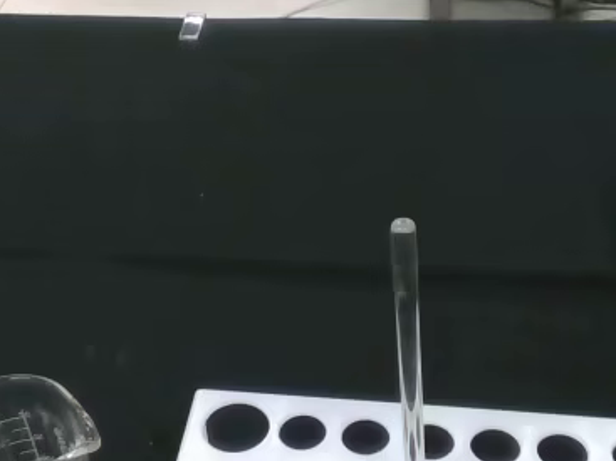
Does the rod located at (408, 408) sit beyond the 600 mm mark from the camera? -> no
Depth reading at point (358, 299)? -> roughly 654 mm
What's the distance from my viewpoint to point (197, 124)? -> roughly 821 mm
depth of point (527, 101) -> roughly 824 mm
